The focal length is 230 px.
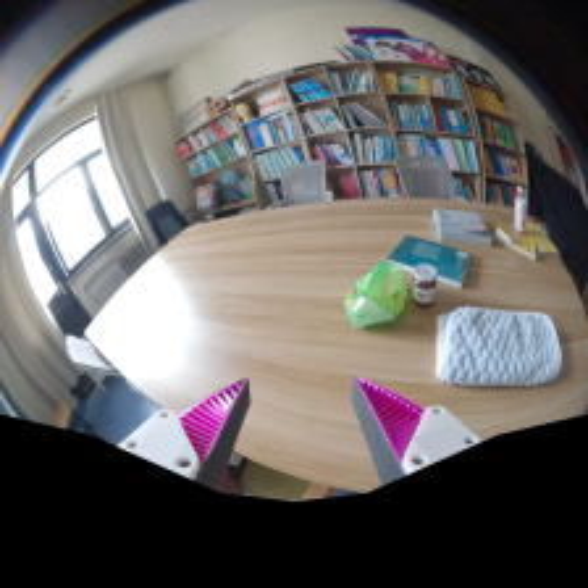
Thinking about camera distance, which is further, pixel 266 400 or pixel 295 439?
pixel 266 400

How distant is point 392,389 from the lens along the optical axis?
14.33 inches

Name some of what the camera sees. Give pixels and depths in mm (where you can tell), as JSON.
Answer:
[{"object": "small jar", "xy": [426, 282], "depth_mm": 436}, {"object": "light grey-white towel", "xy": [500, 345]}, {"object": "wooden table", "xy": [250, 303], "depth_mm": 686}, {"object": "teal book", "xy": [431, 258], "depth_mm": 577}, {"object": "green crumpled bag", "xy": [379, 292], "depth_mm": 484}]

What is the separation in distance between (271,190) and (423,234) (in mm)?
1906

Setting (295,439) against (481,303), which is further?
(481,303)

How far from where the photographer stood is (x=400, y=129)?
141.1 cm

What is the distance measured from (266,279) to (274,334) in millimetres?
257

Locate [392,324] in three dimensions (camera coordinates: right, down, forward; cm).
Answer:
(21.9, 6.9, 47.9)

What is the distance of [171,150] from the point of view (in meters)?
2.146

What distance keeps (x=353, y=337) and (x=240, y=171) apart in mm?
2496

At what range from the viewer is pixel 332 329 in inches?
20.44

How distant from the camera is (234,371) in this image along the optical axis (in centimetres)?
49.7

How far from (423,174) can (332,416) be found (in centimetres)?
155.0

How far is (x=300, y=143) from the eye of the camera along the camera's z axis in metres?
1.871

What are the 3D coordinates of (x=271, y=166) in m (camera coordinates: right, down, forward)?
(-0.229, -1.279, 2.063)

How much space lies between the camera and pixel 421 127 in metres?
1.303

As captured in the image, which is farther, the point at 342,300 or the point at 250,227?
the point at 250,227

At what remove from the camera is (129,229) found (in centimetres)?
188.4
